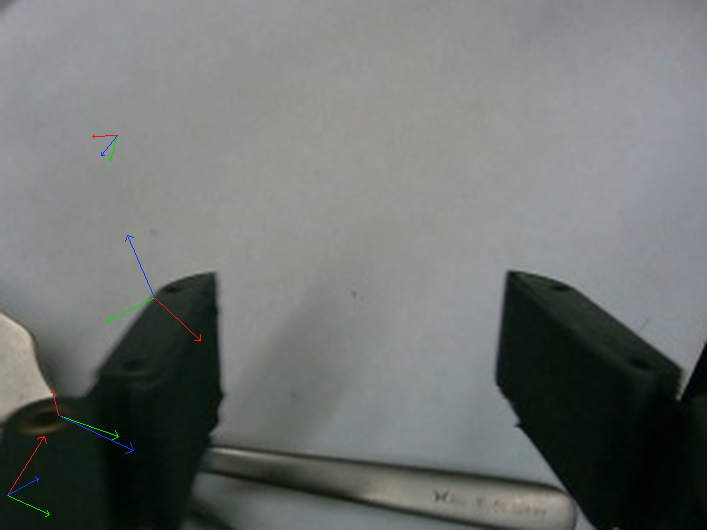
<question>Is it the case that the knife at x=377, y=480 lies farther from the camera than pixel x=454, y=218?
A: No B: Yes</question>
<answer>A</answer>
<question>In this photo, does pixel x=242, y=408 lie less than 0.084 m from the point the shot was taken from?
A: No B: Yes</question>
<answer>A</answer>
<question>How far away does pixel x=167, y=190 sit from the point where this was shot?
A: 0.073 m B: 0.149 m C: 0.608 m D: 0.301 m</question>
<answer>B</answer>
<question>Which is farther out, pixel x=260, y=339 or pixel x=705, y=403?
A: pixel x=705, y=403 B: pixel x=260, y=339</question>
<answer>B</answer>
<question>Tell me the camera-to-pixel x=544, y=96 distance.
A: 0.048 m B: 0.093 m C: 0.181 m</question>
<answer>C</answer>
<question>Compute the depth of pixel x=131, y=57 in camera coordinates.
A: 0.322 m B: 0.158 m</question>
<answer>B</answer>
